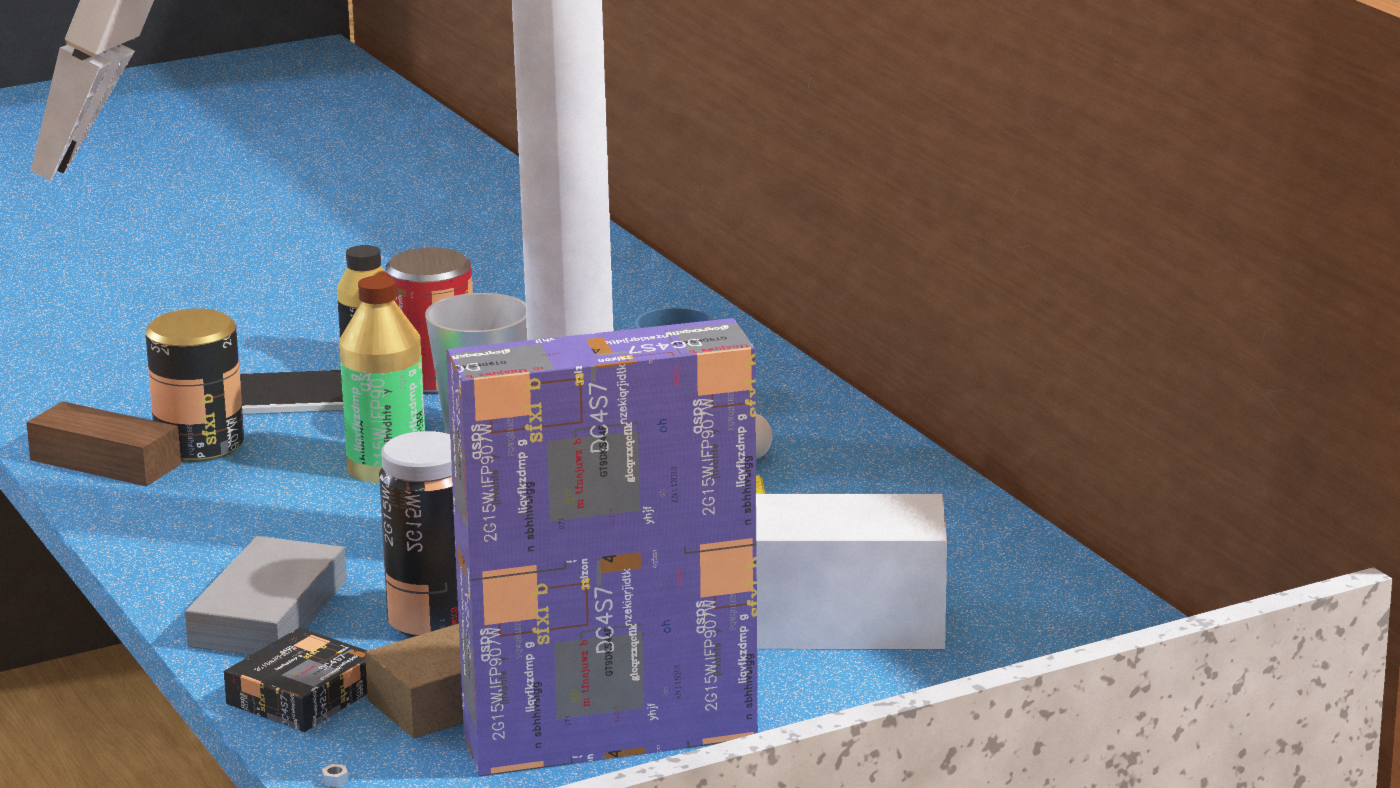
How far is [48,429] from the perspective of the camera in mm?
2752

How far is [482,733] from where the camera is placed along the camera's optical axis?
2.27 meters

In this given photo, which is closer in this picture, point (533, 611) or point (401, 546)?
point (533, 611)

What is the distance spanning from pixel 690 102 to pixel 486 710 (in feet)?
3.27

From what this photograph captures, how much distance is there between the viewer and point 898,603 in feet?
7.98

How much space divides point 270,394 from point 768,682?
66.2 centimetres

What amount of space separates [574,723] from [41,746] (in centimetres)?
163.4

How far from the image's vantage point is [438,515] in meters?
2.43

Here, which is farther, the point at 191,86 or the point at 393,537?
the point at 191,86

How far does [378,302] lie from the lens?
2.68 m

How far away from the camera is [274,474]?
274.2cm

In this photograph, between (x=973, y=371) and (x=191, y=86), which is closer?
(x=973, y=371)

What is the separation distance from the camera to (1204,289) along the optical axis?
2429 mm

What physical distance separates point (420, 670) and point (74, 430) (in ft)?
1.76

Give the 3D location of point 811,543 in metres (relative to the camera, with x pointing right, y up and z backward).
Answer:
(0.080, -0.108, -2.414)

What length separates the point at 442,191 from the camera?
3.36 m

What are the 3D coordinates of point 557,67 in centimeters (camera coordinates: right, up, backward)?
(-10.2, 23.4, -239.8)

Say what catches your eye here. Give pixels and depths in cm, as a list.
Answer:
- bottle (379,377): 268.7 cm
- box (605,543): 223.9 cm
